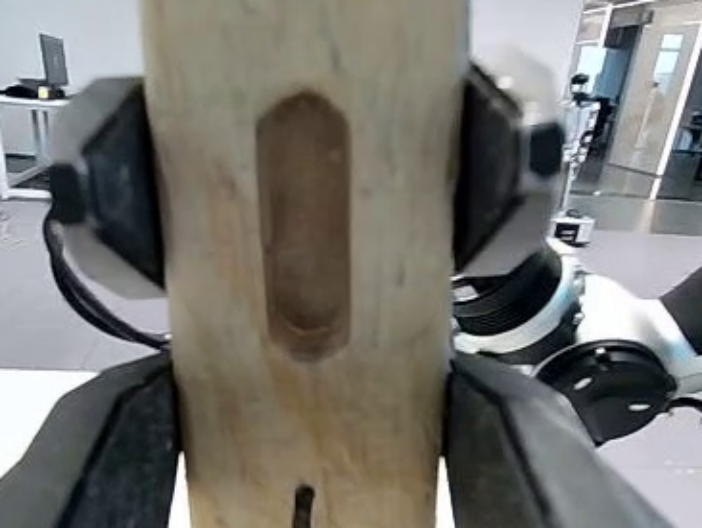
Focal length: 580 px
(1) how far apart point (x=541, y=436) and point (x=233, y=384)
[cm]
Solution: About 4.1 centimeters
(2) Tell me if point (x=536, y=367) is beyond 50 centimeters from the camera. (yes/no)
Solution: No
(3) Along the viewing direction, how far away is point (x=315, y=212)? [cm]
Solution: About 7.9 centimeters
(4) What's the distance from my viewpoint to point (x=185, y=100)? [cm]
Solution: About 7.4 centimeters
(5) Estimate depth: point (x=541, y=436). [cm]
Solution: About 6.9 centimeters
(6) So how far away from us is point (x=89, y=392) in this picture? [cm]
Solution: About 7.4 centimeters
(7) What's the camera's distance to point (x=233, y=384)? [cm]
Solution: About 8.2 centimeters
